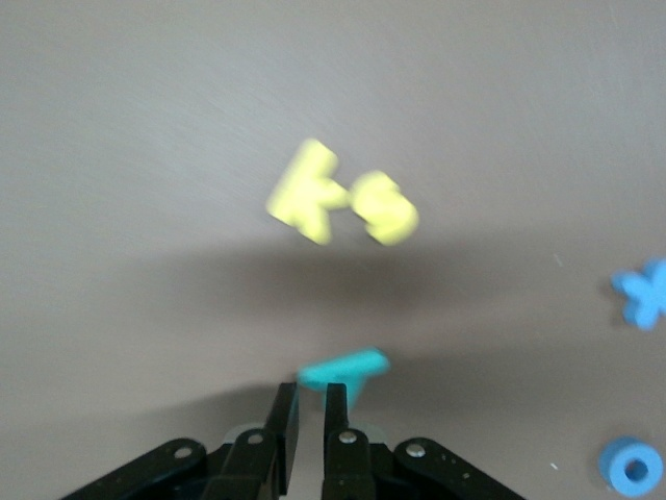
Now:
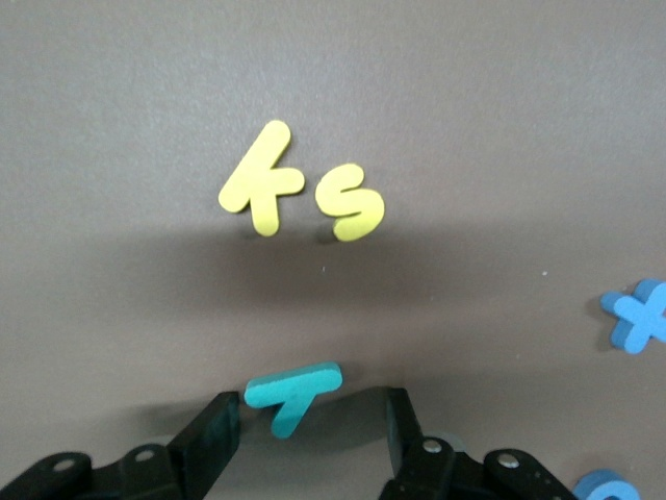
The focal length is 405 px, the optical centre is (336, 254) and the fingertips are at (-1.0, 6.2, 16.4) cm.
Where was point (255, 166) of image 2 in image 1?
[302, 184]
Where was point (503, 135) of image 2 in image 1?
[512, 141]
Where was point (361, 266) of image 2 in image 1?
[399, 266]
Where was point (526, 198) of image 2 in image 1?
[538, 197]
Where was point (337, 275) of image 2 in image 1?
[379, 275]
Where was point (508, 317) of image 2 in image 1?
[528, 302]
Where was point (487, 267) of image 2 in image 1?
[508, 260]
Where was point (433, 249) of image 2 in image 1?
[459, 248]
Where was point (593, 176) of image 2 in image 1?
[597, 173]
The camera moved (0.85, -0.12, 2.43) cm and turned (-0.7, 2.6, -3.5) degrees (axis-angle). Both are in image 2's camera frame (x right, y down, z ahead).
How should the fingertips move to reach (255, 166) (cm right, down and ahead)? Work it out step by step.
In image 1: (302, 184)
Lens distortion: small
Corrected for the turn = (302, 184) rotated by (0.7, -2.6, 3.5) degrees = (288, 176)
Parallax in x = 288 - 255 = 33 px
Pixels from centre = 288 - 336 = -48 px
Depth = (focal length * move right - pixels from centre * move ahead) / parallax = (405 * 0.85 - (-48) * 2.43) / 33 = (344.25 - (-116.64)) / 33 = 460.89 / 33 = 14.0 cm
Right of the camera = (x - centre x) * depth / focal length = (255 - 336) * 14.0 / 405 = -2.8 cm
Down from the camera = (y - centre y) * depth / focal length = (166 - 254) * 14.0 / 405 = -3.0 cm
Offset = (right, down, depth) - fingertips = (-2.8, -3.0, 14.0) - (-1.0, 6.2, 16.4) = (-1.8, -9.2, -2.4) cm
Between the fingers? no
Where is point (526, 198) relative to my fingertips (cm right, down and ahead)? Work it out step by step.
In image 1: (538, 197)
Lens distortion: small
Corrected for the turn = (538, 197) rotated by (0.7, -2.6, 3.5) degrees = (519, 205)
Parallax in x = 519 - 526 = -7 px, too small to triangulate
Estimated depth: about 14.9 cm
Right of the camera = (x - centre x) * depth / focal length = (526 - 336) * 14.9 / 405 = 7.0 cm
Down from the camera = (y - centre y) * depth / focal length = (198 - 254) * 14.9 / 405 = -2.1 cm
Offset = (right, down, depth) - fingertips = (7.0, -2.1, 14.9) - (-1.0, 6.2, 16.4) = (8.0, -8.3, -1.5) cm
Between the fingers? no
